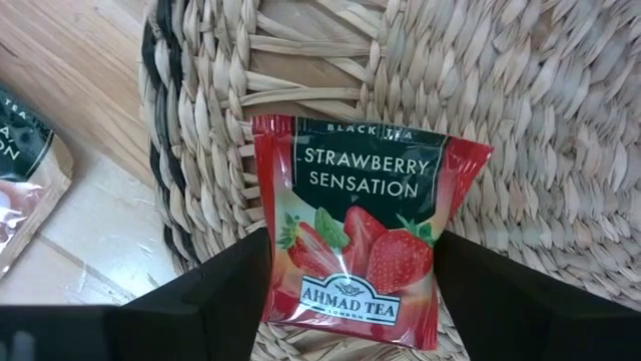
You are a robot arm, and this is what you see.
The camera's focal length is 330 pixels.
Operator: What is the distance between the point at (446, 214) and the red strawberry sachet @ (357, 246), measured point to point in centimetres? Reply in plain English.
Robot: Estimated: 2.6 centimetres.
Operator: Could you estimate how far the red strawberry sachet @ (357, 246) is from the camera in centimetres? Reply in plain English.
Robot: The red strawberry sachet @ (357, 246) sits about 8.9 centimetres away.
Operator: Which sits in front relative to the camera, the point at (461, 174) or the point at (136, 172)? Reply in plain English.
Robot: It looks like the point at (461, 174) is nearer.
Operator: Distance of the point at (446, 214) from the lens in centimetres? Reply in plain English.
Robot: Estimated at 8.9 centimetres.
